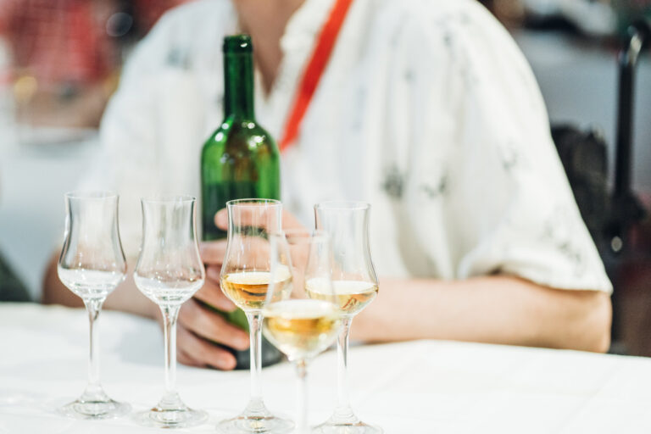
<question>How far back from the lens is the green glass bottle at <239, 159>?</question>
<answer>Around 3.8 feet.</answer>
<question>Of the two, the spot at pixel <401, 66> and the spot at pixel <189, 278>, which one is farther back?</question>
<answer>The spot at pixel <401, 66>.</answer>
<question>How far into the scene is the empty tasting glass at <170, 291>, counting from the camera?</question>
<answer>Around 3.3 feet.</answer>
